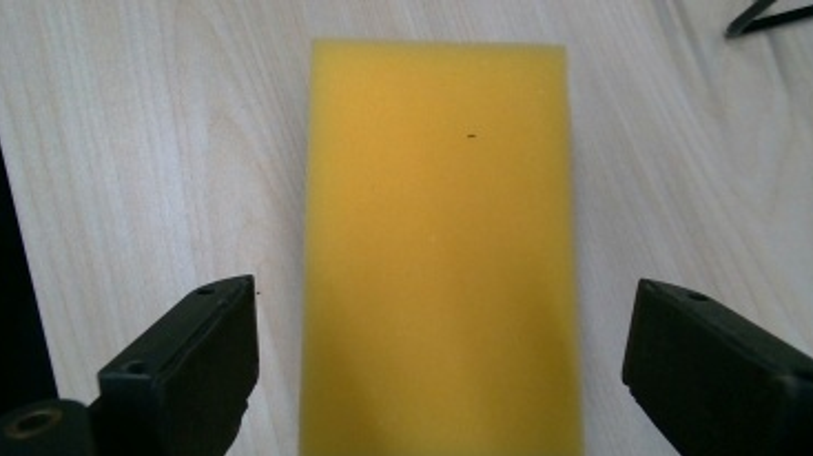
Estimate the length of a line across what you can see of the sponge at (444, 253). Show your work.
Real size ~ 6.8 cm
Edges: (306, 253), (574, 253)
Size in the image = 574 - 306 = 268 px
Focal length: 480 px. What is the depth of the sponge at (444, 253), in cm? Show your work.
Depth = focal length * real size / size in the image = 480 * 6.8 / 268 = 12.2 cm
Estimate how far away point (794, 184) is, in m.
0.16
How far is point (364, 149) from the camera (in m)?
0.12
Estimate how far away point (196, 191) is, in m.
0.16
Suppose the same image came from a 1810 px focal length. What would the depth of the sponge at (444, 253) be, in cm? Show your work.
Depth = focal length * real size / size in the image = 1810 * 6.8 / 268 = 45.9 cm
